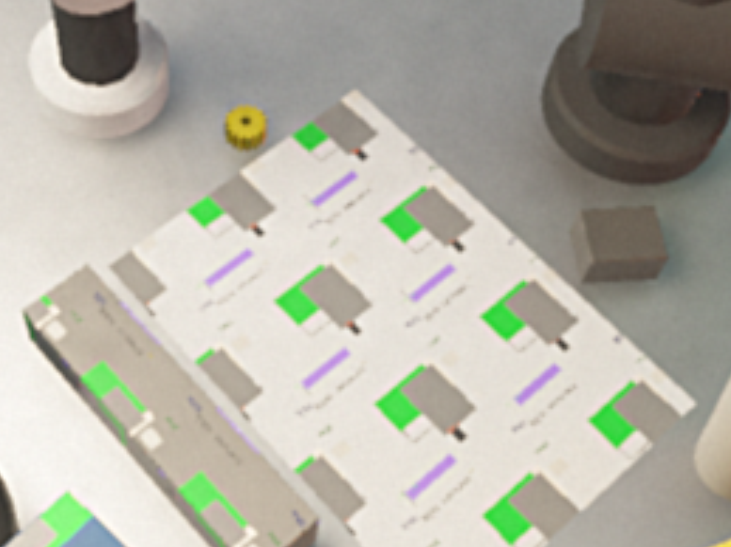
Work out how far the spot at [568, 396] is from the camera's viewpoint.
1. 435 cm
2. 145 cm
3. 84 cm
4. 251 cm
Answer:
3
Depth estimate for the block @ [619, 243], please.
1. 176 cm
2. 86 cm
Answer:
2
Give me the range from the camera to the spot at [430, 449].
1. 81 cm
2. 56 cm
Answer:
1
